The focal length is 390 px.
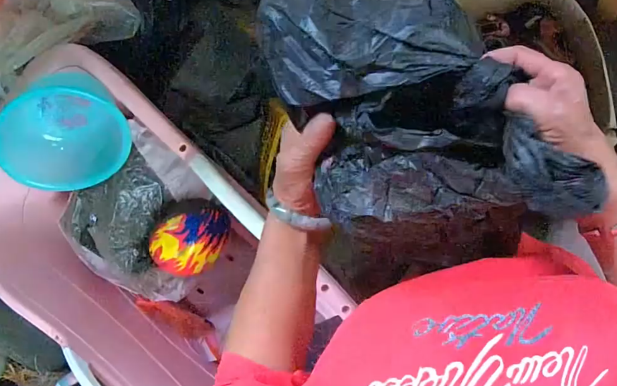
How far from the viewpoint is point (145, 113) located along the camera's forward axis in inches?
27.62

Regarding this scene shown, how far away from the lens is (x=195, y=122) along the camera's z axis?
94.8 cm

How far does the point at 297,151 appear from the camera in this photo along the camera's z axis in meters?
0.323

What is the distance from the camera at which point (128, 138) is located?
30.14 inches

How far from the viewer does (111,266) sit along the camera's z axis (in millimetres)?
890

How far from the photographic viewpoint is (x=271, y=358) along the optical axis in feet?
1.113

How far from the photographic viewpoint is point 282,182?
13.55 inches

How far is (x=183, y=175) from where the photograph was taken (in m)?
0.895

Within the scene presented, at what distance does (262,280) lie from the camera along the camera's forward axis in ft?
1.164
